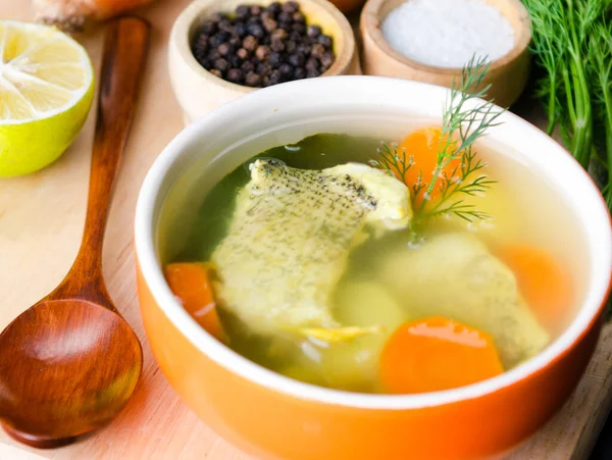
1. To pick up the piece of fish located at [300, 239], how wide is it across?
4.5 centimeters
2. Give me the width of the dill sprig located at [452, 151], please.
3.0 centimeters
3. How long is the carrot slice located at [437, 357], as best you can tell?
2.9 centimeters
